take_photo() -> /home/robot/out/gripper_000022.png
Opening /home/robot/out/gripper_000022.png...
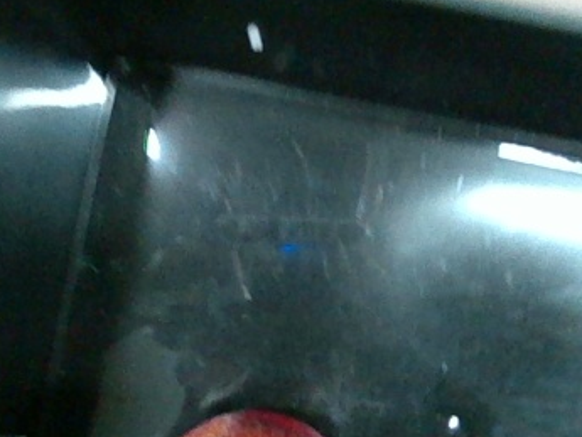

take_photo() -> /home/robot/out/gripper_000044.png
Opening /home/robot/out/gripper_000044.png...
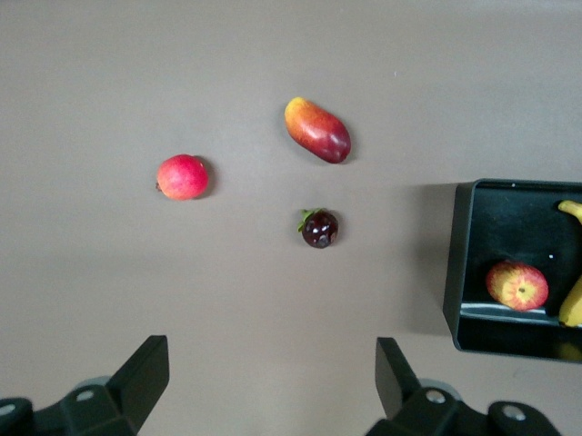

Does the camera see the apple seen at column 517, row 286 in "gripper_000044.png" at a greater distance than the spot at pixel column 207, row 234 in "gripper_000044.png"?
no
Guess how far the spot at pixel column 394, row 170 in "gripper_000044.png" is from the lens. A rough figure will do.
The estimated depth of the spot at pixel column 394, row 170 in "gripper_000044.png" from the camera is 56 centimetres.
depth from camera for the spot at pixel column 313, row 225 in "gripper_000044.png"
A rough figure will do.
Seen from the camera, the spot at pixel column 313, row 225 in "gripper_000044.png" lies at a depth of 55 centimetres.
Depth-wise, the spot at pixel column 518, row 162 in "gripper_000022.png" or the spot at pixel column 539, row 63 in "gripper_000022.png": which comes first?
The spot at pixel column 518, row 162 in "gripper_000022.png" and the spot at pixel column 539, row 63 in "gripper_000022.png" differ in depth, and the closer of them is the spot at pixel column 539, row 63 in "gripper_000022.png".
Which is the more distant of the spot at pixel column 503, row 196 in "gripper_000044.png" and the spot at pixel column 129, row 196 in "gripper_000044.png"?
Comparing the spot at pixel column 503, row 196 in "gripper_000044.png" with the spot at pixel column 129, row 196 in "gripper_000044.png", the object at greater depth is the spot at pixel column 129, row 196 in "gripper_000044.png".
